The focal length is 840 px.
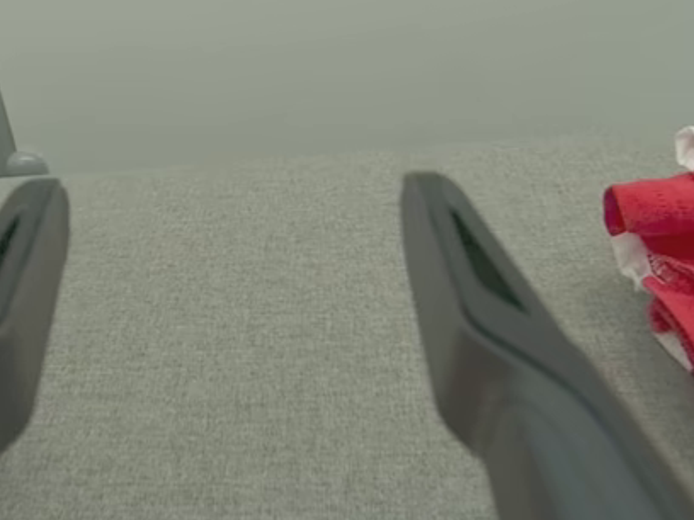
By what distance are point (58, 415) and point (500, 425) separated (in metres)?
0.243

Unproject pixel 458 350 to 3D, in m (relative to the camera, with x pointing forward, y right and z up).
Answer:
(0.092, 0.011, -0.009)

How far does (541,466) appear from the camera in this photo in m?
0.080

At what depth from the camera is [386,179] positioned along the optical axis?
44.4cm

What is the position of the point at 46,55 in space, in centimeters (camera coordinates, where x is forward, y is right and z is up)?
(71.5, -27.0, 18.3)

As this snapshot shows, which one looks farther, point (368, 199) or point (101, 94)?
point (101, 94)

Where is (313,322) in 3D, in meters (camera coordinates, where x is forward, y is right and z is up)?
(0.336, -0.013, -0.024)

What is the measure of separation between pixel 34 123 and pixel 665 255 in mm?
611

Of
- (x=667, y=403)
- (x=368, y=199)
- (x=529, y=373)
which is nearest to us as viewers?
(x=529, y=373)

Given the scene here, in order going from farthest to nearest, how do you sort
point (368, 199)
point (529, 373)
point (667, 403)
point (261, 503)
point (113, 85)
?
1. point (113, 85)
2. point (368, 199)
3. point (667, 403)
4. point (261, 503)
5. point (529, 373)

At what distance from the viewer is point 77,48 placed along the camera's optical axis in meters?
0.712

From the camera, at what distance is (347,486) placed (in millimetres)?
272

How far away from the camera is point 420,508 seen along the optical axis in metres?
0.267

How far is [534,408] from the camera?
0.274ft

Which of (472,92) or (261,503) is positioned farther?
(472,92)

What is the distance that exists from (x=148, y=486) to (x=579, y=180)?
0.257m

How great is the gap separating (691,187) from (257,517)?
181mm

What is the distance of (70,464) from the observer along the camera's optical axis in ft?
0.916

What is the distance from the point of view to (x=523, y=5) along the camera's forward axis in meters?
0.711

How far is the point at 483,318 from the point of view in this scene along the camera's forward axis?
92mm

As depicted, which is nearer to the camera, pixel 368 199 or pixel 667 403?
pixel 667 403

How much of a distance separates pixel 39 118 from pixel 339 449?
1.903 ft

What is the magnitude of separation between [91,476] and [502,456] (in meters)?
0.218
